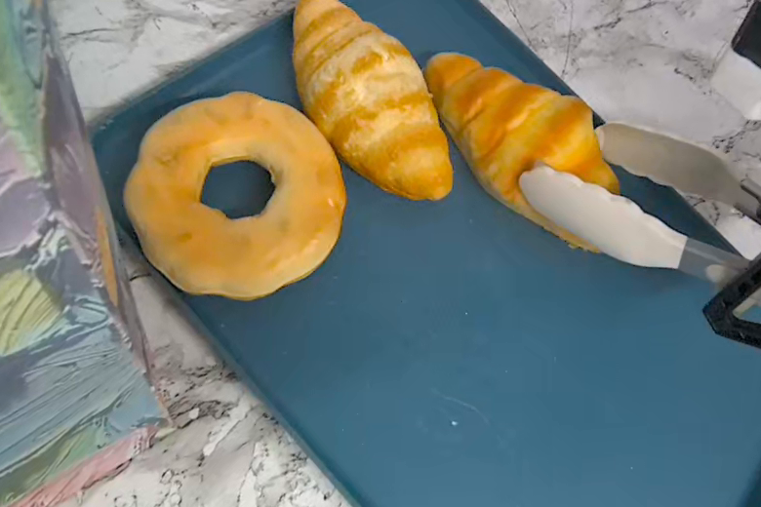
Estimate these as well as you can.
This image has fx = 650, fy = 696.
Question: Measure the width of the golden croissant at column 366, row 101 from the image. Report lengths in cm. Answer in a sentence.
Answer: The golden croissant at column 366, row 101 is approximately 6.3 cm in width.

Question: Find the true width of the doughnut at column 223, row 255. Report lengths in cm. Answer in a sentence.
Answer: The real width of the doughnut at column 223, row 255 is roughly 10.1 cm.

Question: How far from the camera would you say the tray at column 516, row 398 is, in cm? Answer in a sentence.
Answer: Measured from the camera, the tray at column 516, row 398 is 34.2 cm away.

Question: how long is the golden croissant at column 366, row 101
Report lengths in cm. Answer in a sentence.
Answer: Along its longest axis, the golden croissant at column 366, row 101 measures 13.6 cm.

